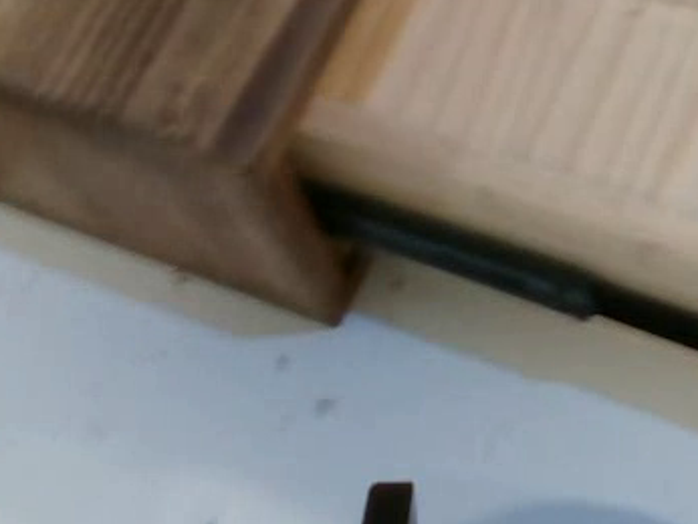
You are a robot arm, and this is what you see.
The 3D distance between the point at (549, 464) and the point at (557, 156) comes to 12.9 centimetres.
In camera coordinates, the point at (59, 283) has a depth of 55.1 centimetres.
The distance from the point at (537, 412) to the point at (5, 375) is 22.7 centimetres.
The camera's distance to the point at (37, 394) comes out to 52.7 centimetres.
